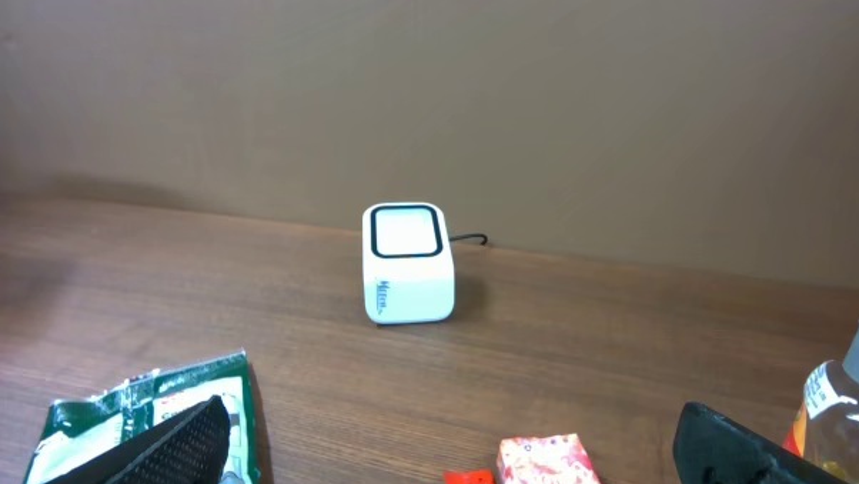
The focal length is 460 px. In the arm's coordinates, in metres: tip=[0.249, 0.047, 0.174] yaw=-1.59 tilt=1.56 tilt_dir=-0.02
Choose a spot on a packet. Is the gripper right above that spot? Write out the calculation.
Packet: pixel (550, 483)
Going straight down, the gripper lands: below the image
Error right in the image ≈ 0.063 m
Error up in the image ≈ 0.118 m
Image right, in the arm's axes = (cos(yaw), sin(yaw)) = (cos(-1.59), sin(-1.59)) = (-0.019, -1.000)
Image up, in the arm's axes = (-sin(yaw), cos(yaw)) = (1.000, -0.019)
Move = error right × image right + error up × image up = 0.063 × (-0.019, -1.000) + 0.118 × (1.000, -0.019) = (0.117, -0.065) m
Goal = tip + move = (0.249, 0.047) + (0.117, -0.065) = (0.366, -0.018) m
Distance to move = √(0.117² + (-0.065)²) = 0.134 m
Lined up (within 0.02 m)? 0.134 ≥ 0.02, so no
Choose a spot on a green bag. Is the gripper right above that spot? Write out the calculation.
Green bag: pixel (90, 424)
Going straight down, the gripper lands: below the image
Error right in the image ≈ -0.250 m
Error up in the image ≈ 0.169 m
Image right, in the arm's axes = (cos(yaw), sin(yaw)) = (cos(-1.59), sin(-1.59)) = (-0.019, -1.000)
Image up, in the arm's axes = (-sin(yaw), cos(yaw)) = (1.000, -0.019)
Move = error right × image right + error up × image up = -0.250 × (-0.019, -1.000) + 0.169 × (1.000, -0.019) = (0.174, 0.247) m
Goal = tip + move = (0.249, 0.047) + (0.174, 0.247) = (0.423, 0.294) m
Distance to move = √(0.174² + 0.247²) = 0.302 m
Lined up (within 0.02 m)? 0.302 ≥ 0.02, so no
